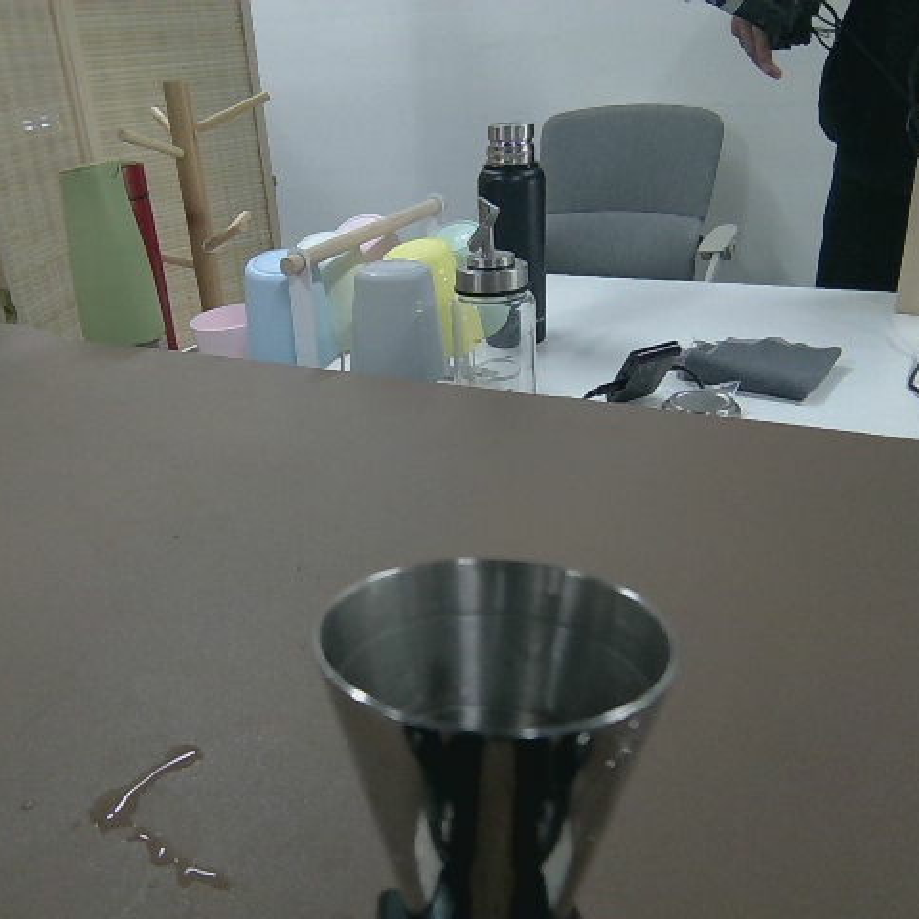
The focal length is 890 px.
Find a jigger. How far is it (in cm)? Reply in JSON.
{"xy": [498, 688], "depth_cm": 17.6}
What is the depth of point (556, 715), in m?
0.173
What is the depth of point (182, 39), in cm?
170.7
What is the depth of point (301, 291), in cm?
65.4
